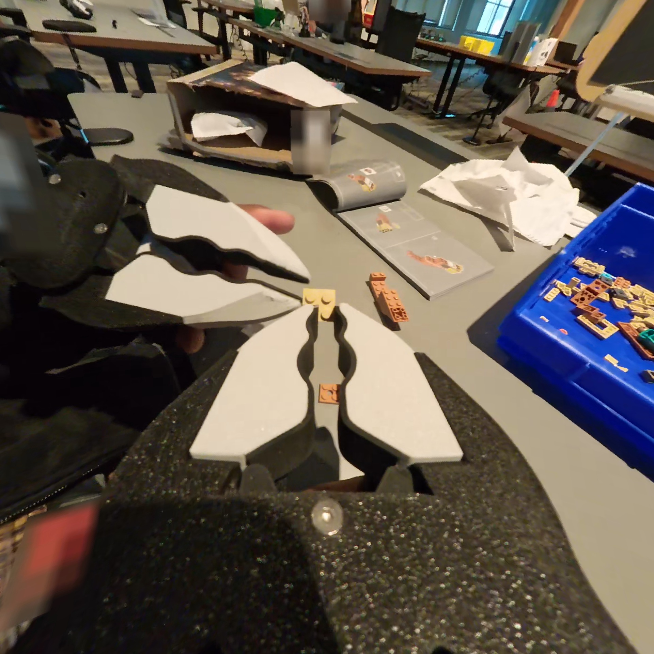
Prompt: Point 32,393 is it farther from camera than point 339,44?
Response: no

Prompt: delta depth point 106,173 vs point 458,573?
Response: Along the optical axis, point 106,173 is offset behind point 458,573 by 9.8 centimeters.

Prompt: the camera and point 140,369 more than 10 centimeters apart?
Response: yes

